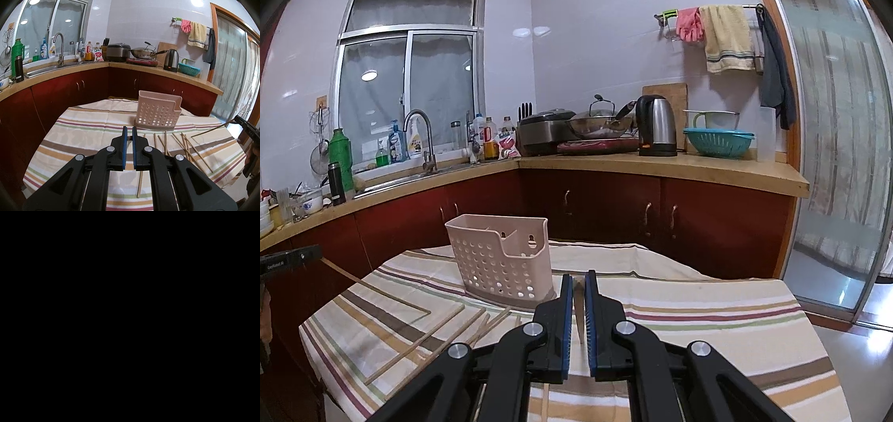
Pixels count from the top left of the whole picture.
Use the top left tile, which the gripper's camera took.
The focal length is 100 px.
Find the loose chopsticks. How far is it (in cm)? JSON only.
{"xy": [185, 146], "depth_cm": 33.0}
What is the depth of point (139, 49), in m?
0.95
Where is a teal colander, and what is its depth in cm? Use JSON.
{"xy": [189, 69], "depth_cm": 87.6}
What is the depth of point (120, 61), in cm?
109.0
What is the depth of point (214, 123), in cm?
48.8
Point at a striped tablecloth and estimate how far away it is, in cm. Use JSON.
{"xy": [81, 126], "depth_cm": 37.8}
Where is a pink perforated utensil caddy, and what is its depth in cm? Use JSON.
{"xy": [157, 113], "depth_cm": 37.0}
